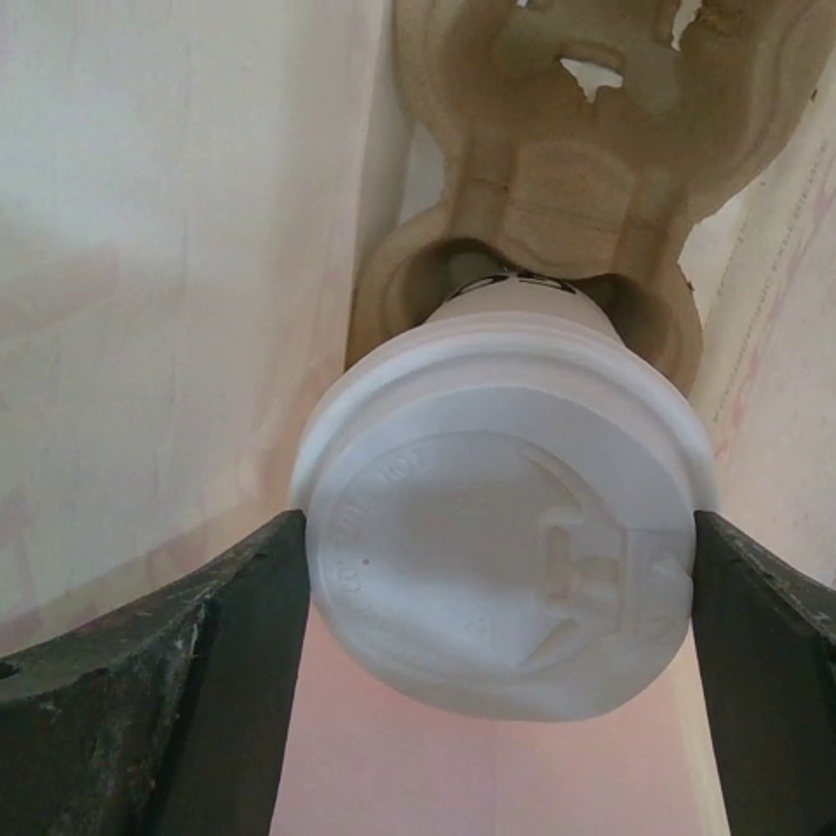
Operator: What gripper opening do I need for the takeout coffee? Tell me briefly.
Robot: 7.6 cm, roughly.
